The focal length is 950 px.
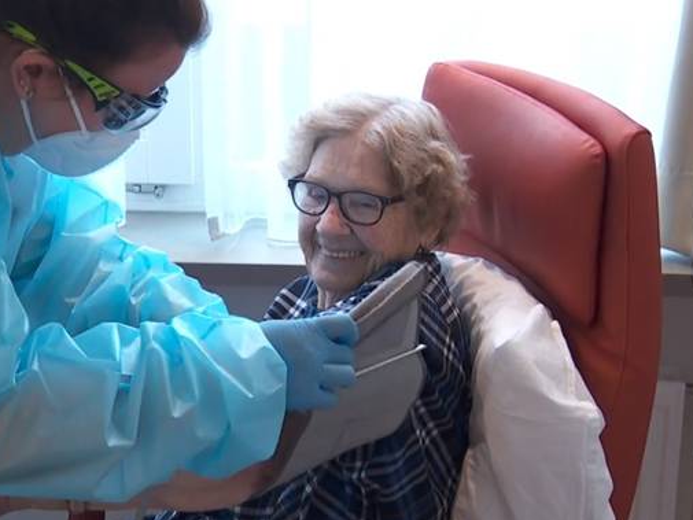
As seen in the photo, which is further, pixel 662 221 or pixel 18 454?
pixel 662 221

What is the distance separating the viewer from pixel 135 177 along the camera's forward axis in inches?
75.7

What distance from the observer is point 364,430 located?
1085 mm

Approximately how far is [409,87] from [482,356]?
709mm

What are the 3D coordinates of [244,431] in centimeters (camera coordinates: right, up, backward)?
(-10, -17, -95)

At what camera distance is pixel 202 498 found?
1108 millimetres

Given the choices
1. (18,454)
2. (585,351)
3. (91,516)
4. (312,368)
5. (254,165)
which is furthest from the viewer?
(254,165)

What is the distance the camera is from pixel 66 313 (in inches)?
49.3

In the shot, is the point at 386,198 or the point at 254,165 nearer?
the point at 386,198

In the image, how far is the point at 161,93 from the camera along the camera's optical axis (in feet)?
3.40

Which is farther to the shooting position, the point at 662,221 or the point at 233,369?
the point at 662,221

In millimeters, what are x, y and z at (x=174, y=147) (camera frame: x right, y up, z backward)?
(-347, 228, -1909)

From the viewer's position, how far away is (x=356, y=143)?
4.29 feet

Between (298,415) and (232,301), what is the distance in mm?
814

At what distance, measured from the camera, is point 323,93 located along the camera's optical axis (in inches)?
68.1

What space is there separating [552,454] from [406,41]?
2.84 feet

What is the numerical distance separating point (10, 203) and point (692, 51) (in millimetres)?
1126

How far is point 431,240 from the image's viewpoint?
1335 millimetres

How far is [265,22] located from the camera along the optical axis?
1677 mm

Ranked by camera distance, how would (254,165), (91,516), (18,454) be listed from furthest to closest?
(254,165)
(91,516)
(18,454)

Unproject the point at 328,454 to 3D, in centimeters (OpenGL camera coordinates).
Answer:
(-2, -22, -108)

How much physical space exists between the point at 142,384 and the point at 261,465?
0.82ft

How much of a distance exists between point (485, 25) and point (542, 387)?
2.69 ft
